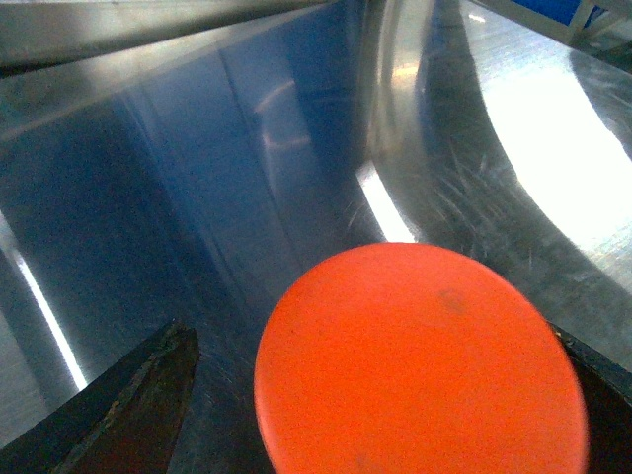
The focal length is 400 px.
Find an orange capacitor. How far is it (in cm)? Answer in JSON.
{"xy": [420, 360], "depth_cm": 6.6}
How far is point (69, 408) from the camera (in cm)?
6.8
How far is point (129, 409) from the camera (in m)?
0.069
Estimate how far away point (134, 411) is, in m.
0.071
